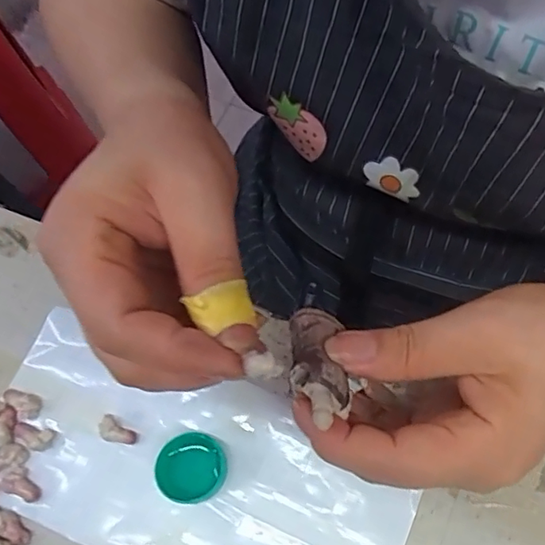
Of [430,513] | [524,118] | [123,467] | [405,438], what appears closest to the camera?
[405,438]

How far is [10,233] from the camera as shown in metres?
0.34

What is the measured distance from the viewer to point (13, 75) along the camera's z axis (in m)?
0.98

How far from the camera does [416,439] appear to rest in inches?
6.87

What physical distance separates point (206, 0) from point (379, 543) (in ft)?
0.94

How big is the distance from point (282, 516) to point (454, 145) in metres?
0.19

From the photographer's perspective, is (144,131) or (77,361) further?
(77,361)

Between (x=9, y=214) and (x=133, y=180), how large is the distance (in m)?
0.18

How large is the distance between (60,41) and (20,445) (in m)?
0.22

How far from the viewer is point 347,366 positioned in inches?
7.67

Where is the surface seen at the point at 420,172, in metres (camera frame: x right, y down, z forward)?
(0.082, -0.054, 0.297)

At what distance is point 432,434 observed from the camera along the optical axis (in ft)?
0.58

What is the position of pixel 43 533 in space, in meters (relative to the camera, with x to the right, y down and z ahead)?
(-0.107, 0.124, 0.265)

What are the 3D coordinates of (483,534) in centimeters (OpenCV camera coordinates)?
(10.1, 12.5, 24.3)

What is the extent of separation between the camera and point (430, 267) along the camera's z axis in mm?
381

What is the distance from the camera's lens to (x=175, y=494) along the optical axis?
25.7 cm

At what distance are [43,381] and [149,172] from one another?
0.514 ft

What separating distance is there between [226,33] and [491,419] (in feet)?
0.77

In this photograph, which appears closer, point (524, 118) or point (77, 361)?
point (524, 118)

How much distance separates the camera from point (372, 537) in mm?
248

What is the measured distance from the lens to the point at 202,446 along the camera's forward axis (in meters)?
0.27

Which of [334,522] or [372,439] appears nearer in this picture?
[372,439]

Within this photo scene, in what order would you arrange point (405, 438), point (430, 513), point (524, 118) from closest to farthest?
point (405, 438) < point (524, 118) < point (430, 513)
